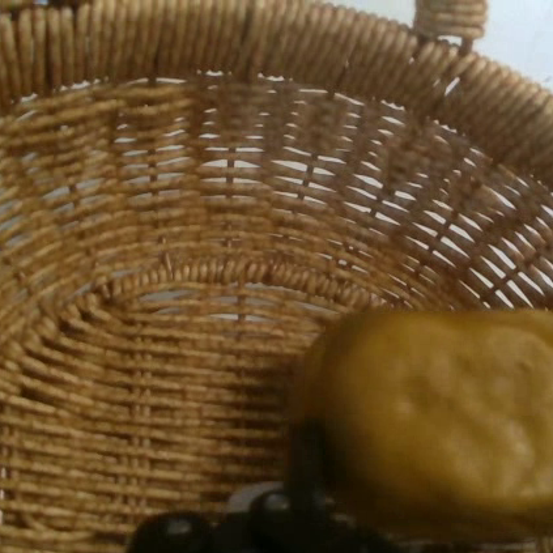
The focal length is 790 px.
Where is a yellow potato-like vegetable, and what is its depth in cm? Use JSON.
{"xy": [472, 424], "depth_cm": 16.7}
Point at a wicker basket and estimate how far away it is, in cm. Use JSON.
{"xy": [225, 175], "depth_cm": 23.1}
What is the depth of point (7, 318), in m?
0.219
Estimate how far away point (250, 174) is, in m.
0.232
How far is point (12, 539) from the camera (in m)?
0.205
